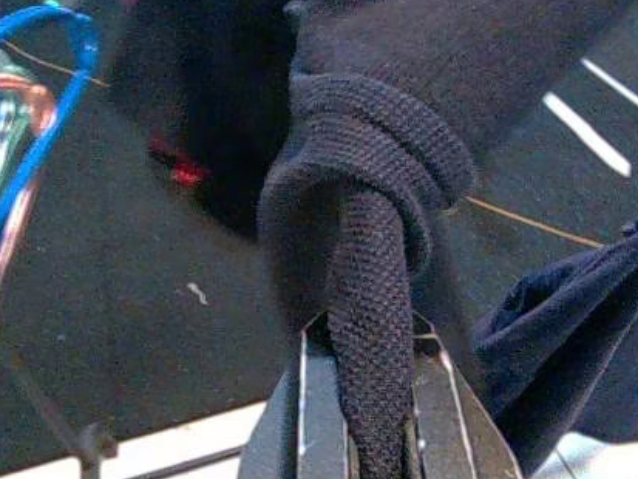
Estimate the real-world distance between the spot at pixel (159, 436) and the spot at pixel (354, 411). Give it in centimetres. 95.7
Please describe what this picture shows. A gripper is holding a dark knitted piece of fabric above a dark surface, with other dark cloth and a blue object near the edges of the view.
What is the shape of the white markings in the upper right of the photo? They are long, narrow strips.
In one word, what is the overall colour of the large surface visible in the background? Black
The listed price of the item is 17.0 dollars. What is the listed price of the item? 17.0 dollars
What's the depth to the black garment at pixel (359, 390) in centimetres? 7.5
Compare the spot at pixel (420, 254) with the spot at pixel (354, 411): which one is closer to the camera? spot at pixel (354, 411)
Checking: how far is the spot at pixel (159, 436) from my camera right now in centimetres? 95.6
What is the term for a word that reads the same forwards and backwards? Such a word is called a palindrome.
